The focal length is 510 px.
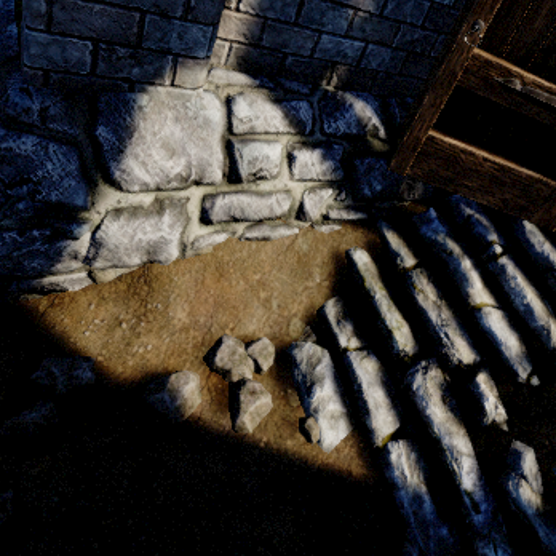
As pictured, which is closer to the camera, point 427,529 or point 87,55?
point 87,55

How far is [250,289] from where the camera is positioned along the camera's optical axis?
337 centimetres

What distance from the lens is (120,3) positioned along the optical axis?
7.73 ft

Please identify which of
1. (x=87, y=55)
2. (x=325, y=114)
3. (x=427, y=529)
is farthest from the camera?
(x=325, y=114)

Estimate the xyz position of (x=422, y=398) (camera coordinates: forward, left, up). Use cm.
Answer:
(308, -88, -72)

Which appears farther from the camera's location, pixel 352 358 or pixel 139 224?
pixel 352 358

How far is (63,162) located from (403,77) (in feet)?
7.68

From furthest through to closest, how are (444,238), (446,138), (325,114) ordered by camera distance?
(444,238) > (325,114) > (446,138)

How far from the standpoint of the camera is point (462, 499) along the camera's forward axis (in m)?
2.83

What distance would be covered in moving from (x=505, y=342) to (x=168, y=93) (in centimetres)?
255

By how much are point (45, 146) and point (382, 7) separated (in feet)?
6.96

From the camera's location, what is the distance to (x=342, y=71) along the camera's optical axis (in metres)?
3.36

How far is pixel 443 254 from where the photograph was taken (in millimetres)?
3600

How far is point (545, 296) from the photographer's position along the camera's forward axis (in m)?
3.47

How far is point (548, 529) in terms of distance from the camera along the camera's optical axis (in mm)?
2605

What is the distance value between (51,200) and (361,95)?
6.81ft

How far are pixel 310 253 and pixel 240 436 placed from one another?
129cm

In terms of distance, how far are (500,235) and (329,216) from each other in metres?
1.37

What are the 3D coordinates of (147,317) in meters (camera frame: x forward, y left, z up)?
(3.14, 0.71, -0.20)

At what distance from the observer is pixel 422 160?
319 cm

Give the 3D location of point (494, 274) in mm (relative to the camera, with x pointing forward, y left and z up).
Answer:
(3530, -1570, 23)

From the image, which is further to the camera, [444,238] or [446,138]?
[444,238]

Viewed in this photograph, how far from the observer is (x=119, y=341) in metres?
3.05
